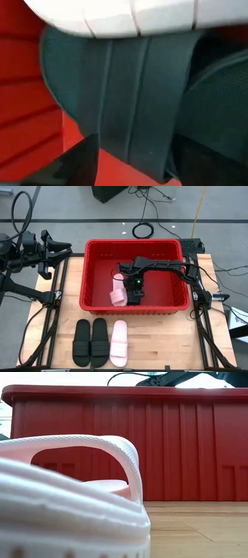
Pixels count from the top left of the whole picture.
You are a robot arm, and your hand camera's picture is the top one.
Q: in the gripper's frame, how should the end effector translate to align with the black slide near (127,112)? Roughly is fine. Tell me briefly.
Go 4 millimeters to the left and 16 millimeters up.
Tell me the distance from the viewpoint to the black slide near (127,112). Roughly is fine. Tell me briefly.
Roughly 106 millimeters.
